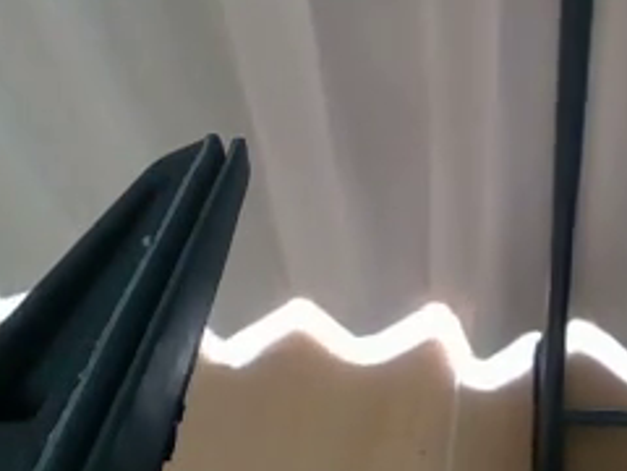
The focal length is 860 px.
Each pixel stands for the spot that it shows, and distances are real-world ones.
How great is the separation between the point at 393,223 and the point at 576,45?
0.487 meters

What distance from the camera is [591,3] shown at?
0.573 metres

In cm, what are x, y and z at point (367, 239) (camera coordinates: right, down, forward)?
(7.0, 0.4, 108.2)

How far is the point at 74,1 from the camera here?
2.996ft

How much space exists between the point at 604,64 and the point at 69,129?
2.054ft

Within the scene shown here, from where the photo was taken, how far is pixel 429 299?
1.157m

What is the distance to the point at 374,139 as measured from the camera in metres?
0.963

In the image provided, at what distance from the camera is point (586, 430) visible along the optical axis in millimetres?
1053

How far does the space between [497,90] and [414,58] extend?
0.308 feet

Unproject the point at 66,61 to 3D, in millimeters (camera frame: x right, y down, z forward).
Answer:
(-261, -191, 980)

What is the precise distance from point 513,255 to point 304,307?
334 millimetres

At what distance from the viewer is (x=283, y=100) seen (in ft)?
3.120

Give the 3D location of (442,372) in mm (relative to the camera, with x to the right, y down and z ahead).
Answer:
(174, 182, 1127)

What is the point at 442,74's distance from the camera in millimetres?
879

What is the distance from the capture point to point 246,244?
3.710ft

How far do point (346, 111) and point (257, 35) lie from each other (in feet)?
0.413

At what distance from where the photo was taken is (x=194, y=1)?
88.2 centimetres
